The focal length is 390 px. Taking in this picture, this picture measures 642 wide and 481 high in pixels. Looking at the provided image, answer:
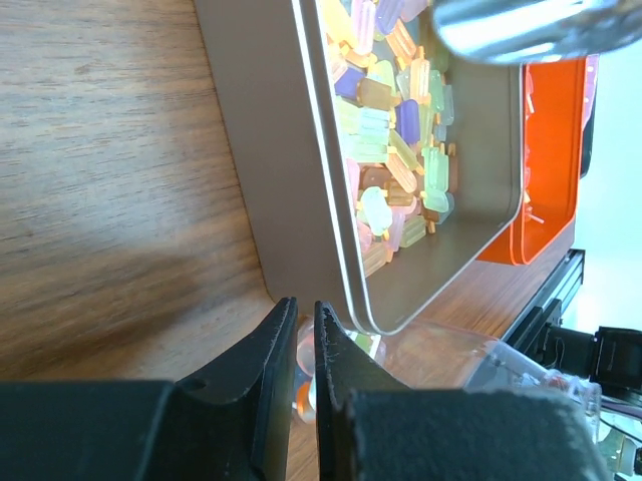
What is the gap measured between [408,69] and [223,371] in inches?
8.65

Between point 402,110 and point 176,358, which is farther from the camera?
point 402,110

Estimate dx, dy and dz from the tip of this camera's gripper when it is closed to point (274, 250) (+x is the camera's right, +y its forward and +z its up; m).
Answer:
(-0.015, 0.023, 0.022)

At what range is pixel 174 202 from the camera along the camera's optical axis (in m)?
0.151

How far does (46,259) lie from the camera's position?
12.3cm

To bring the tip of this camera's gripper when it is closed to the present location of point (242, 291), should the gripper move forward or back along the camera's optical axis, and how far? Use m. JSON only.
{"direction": "forward", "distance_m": 0.031}

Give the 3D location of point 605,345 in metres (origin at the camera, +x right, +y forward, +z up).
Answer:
(0.365, 0.508, -0.134)

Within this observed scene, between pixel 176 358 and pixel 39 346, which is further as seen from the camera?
pixel 176 358

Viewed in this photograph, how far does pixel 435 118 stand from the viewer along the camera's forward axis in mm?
270

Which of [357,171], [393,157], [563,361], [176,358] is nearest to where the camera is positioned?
[176,358]

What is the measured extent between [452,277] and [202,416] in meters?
0.175

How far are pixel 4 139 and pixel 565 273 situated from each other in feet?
2.519

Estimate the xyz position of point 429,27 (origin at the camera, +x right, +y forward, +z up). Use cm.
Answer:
(6.6, 25.0, 13.9)

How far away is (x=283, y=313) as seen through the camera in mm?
128

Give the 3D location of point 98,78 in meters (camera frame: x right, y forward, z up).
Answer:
(-0.076, 0.128, 0.055)

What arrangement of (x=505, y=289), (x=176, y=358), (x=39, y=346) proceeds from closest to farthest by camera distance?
(x=39, y=346) → (x=176, y=358) → (x=505, y=289)

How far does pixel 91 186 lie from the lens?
130mm

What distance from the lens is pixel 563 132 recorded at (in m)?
0.401

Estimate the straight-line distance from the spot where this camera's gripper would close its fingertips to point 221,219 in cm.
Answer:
5.5

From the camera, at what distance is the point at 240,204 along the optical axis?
0.571 ft

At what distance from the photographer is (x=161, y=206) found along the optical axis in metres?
0.148

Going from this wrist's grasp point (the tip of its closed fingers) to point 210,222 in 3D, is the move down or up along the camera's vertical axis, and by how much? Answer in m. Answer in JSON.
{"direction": "up", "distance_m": 0.033}

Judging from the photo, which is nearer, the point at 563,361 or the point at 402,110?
the point at 402,110

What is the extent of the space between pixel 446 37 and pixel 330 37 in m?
0.089

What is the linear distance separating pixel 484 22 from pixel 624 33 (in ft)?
0.222

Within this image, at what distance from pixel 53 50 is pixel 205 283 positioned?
9.5 centimetres

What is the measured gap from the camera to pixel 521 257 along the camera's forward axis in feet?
0.967
